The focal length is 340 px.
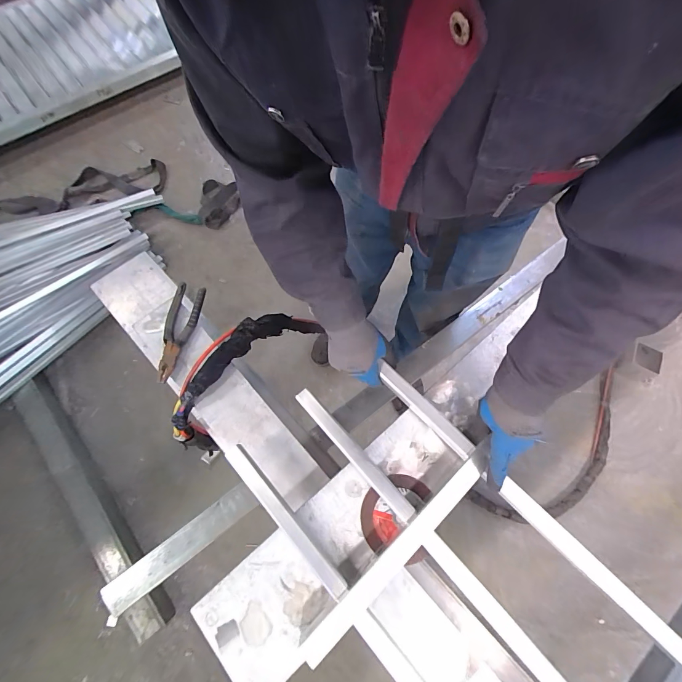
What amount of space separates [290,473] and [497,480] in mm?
328

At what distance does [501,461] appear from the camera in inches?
19.45

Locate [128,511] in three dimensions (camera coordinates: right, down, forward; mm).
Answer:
(-752, 604, 1218)

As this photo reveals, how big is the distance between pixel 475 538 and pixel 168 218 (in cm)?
172.9

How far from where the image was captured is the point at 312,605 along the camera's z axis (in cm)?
48.8

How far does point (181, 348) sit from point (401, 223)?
1.514ft

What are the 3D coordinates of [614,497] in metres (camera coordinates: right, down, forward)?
(0.937, 0.534, 1.175)

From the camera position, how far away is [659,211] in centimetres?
26.3

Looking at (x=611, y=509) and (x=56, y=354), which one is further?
(x=56, y=354)

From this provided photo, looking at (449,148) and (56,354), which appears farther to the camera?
(56,354)

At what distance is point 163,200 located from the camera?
152.7cm

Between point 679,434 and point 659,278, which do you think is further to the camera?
point 679,434

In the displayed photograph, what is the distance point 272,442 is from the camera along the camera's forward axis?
1.983 ft

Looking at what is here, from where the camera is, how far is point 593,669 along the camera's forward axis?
3.360ft

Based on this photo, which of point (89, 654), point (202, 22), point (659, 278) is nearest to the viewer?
point (202, 22)

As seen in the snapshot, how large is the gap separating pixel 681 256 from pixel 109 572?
1528 millimetres

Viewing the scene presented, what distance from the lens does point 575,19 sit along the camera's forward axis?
170 mm

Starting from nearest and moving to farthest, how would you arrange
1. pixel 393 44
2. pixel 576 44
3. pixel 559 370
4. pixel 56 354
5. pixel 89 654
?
1. pixel 576 44
2. pixel 393 44
3. pixel 559 370
4. pixel 89 654
5. pixel 56 354

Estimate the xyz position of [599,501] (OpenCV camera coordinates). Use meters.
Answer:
(0.884, 0.548, 1.172)

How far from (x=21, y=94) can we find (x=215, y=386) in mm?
505

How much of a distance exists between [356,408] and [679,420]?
1314 mm

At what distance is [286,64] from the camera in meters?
0.264

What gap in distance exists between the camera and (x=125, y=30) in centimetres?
68.2
